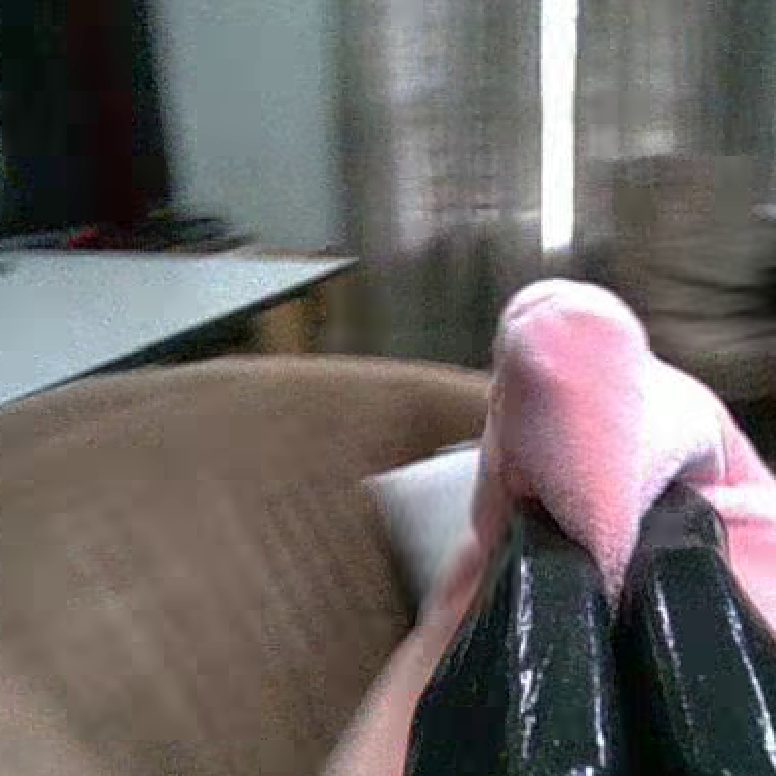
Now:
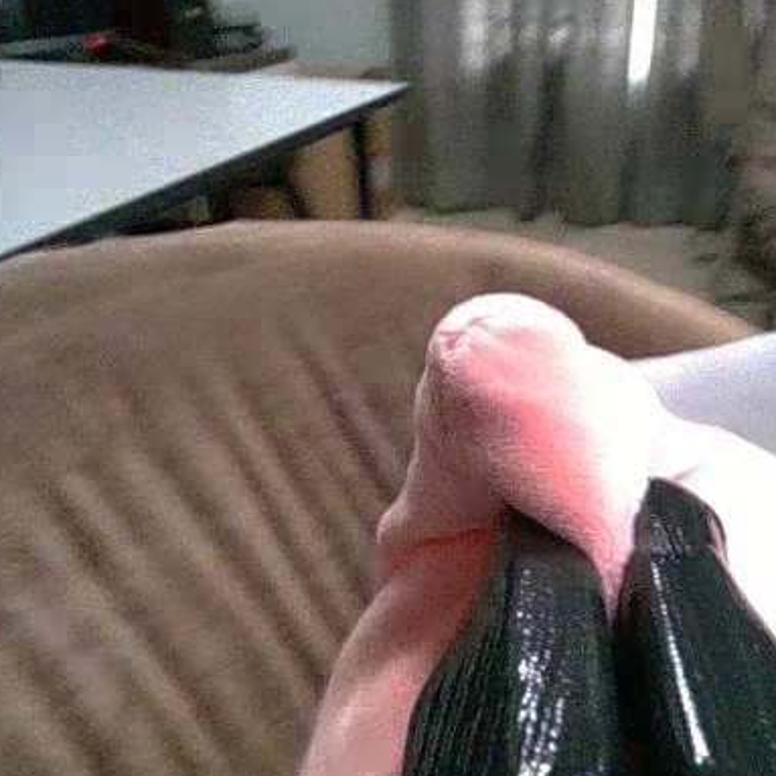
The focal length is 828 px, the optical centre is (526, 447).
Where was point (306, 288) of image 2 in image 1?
[263, 403]
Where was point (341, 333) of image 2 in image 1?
[289, 434]
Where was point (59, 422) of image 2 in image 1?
[86, 490]
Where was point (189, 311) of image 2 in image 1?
[177, 418]
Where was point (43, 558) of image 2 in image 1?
[74, 580]
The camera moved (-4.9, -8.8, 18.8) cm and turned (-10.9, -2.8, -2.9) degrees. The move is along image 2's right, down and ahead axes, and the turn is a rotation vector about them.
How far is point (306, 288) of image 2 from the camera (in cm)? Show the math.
In image 1: (263, 403)
Lens distortion: small
Corrected for the turn = (263, 403) rotated by (10.9, 2.8, 2.9) degrees = (306, 231)
Parallax in y = 231 - 288 = -57 px
Pixels from centre = 231 - 447 = -216 px
Depth = (focal length × move down - pixels from centre × move ahead) / parallax = (828 × (-8.8) - (-216) × 18.8) / (-57) = (-7286.4 - (-4060.8)) / (-57) = -3225.6 / (-57) = 56.6 cm
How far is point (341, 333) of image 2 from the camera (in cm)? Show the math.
In image 1: (289, 434)
Lens distortion: small
Corrected for the turn = (289, 434) rotated by (10.9, 2.8, 2.9) degrees = (332, 264)
Parallax in y = 264 - 333 = -69 px
Pixels from centre = 264 - 447 = -183 px
Depth = (focal length × move down - pixels from centre × move ahead) / parallax = (828 × (-8.8) - (-183) × 18.8) / (-69) = (-7286.4 - (-3440.4)) / (-69) = -3846 / (-69) = 55.7 cm
